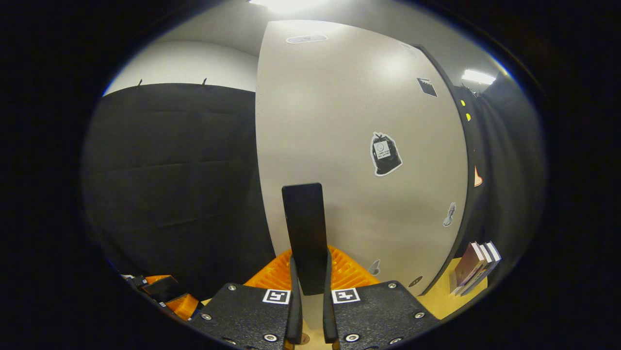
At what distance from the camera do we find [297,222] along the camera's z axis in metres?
0.118

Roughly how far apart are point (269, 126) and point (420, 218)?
211 mm

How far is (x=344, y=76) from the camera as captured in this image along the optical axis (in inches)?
5.76

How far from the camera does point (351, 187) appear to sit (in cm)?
15.4

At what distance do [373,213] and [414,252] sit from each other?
0.086 m

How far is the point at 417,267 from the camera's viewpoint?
0.137 meters

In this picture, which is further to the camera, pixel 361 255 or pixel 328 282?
pixel 361 255

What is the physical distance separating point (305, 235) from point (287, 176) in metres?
0.075

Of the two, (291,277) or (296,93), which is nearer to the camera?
(291,277)

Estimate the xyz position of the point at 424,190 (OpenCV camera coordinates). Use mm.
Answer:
(122, 15, 134)

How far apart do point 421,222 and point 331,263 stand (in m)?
0.113

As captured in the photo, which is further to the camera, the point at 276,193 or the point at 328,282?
the point at 276,193

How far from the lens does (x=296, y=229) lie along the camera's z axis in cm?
11.9

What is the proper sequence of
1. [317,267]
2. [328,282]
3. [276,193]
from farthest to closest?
[276,193]
[317,267]
[328,282]

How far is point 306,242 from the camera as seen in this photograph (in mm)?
120

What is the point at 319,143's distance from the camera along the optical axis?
15.7 cm

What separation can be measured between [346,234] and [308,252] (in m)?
0.057

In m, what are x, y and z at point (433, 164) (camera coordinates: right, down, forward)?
(0.132, -0.017, 0.130)

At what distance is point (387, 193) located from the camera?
145 millimetres

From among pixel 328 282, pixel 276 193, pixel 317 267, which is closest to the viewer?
pixel 328 282

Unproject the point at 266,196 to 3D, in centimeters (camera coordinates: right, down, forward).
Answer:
(-5.1, 2.3, 17.4)

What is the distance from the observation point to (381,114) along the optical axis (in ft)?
0.463

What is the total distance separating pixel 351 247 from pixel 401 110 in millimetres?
183
